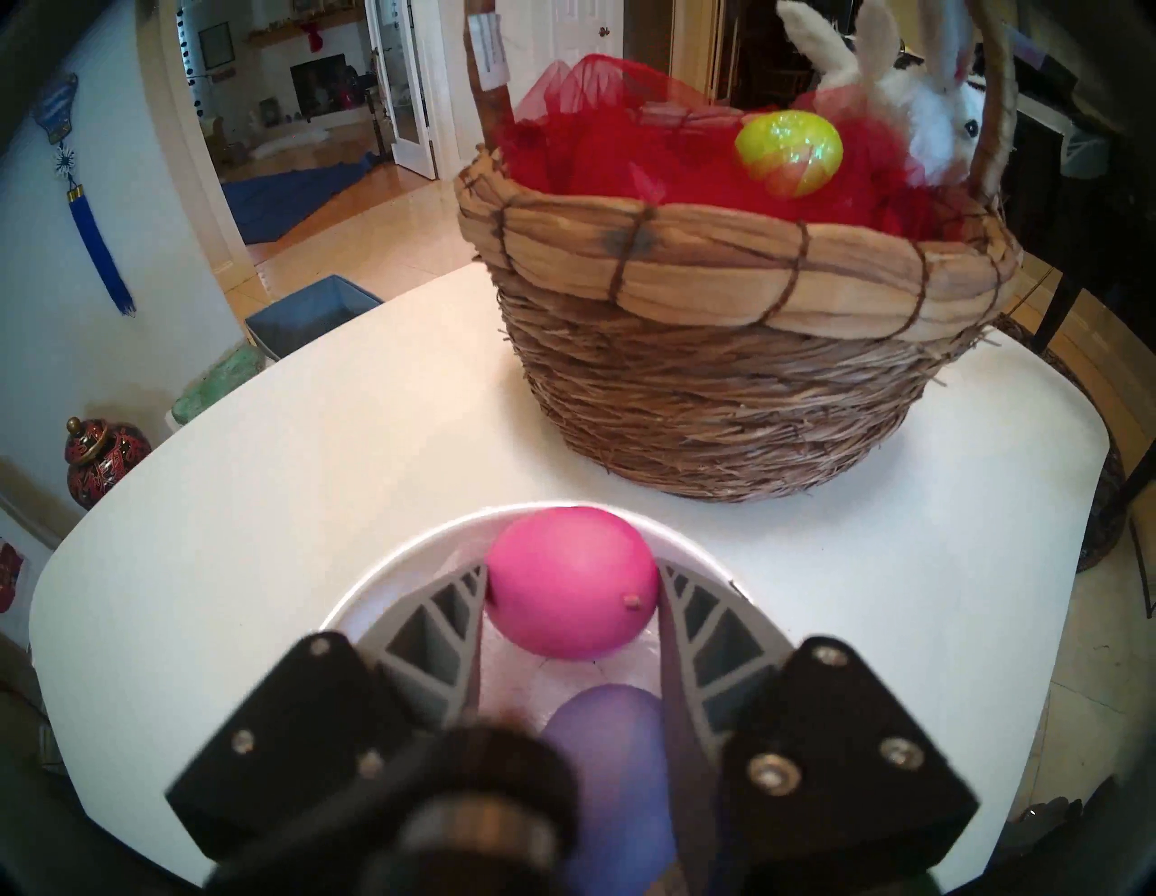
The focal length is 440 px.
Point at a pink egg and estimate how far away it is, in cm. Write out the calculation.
Pixel: (571, 591)
Opposite edges: (569, 507), (573, 661)
Apparent size = √((573 − 569)² + (661 − 507)²) = 154 px
Physical size ≈ 4.1 cm
Distance from the camera = focal length × physical size ÷ apparent size = 440 × 4.1 ÷ 154 = 11.7 cm
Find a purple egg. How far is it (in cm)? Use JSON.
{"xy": [604, 750], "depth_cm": 9.2}
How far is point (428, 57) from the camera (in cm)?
235.9
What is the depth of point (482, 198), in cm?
14.2
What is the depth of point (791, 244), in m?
0.101
